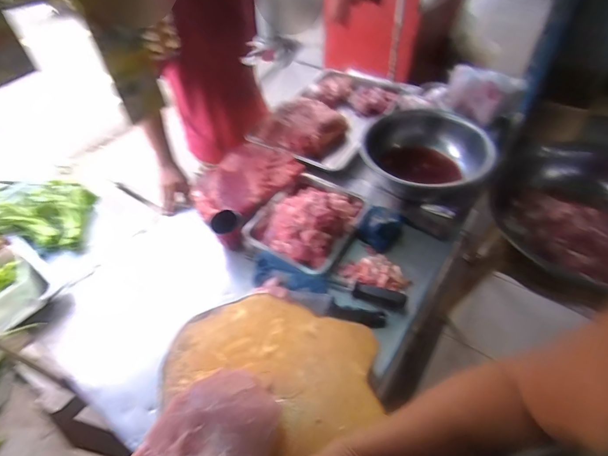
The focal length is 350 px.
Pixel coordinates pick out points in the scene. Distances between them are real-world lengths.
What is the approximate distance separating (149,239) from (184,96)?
0.511m

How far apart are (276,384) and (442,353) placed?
98.6cm

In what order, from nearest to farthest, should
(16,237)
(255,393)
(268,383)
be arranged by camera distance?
(255,393), (268,383), (16,237)

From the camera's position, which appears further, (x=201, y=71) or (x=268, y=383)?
(x=201, y=71)

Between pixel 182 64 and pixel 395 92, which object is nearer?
pixel 182 64

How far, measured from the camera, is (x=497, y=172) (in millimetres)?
1343

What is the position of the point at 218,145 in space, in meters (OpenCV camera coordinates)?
(-0.321, -0.313, 1.307)

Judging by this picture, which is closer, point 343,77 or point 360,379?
point 360,379

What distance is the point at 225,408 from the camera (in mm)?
473

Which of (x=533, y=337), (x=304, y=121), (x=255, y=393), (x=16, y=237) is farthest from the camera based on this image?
(x=533, y=337)

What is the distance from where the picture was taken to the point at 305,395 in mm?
604

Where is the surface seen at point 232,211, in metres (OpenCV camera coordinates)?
(-0.188, -0.045, 0.922)

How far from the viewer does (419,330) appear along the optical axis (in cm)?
146.1

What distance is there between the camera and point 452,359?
1352 millimetres

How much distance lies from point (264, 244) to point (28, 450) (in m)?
0.582

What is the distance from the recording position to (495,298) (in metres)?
1.469

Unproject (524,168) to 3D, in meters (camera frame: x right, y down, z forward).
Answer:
(0.826, -0.224, 1.286)

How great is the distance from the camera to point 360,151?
3.307 feet

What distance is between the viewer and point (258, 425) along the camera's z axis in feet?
1.577

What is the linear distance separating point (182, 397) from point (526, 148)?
1.368 metres

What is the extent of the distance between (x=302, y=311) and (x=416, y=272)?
1.066ft

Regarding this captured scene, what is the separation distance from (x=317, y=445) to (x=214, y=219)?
0.560 meters

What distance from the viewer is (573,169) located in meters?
1.225
